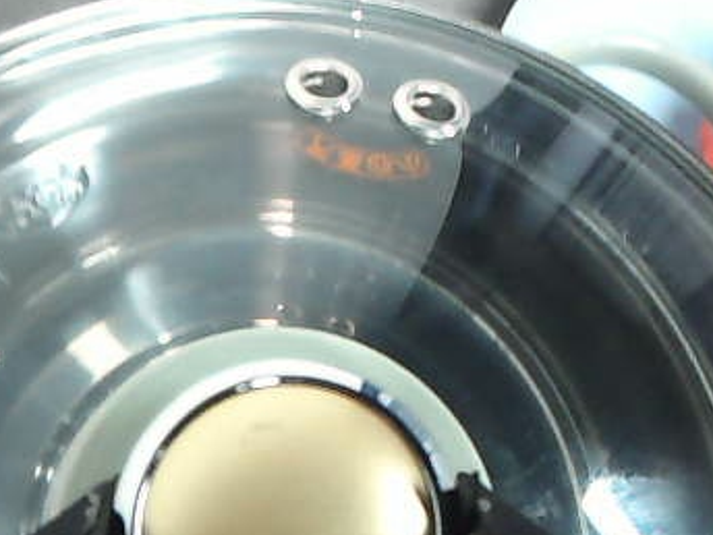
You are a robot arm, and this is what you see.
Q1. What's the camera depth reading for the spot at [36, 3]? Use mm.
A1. Depth: 357 mm.

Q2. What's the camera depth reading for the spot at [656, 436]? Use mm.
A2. Depth: 190 mm.

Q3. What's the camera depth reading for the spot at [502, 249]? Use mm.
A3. Depth: 195 mm.

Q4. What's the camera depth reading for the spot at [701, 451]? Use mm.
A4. Depth: 186 mm.

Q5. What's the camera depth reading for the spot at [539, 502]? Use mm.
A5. Depth: 192 mm.

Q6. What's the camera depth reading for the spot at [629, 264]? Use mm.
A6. Depth: 192 mm.

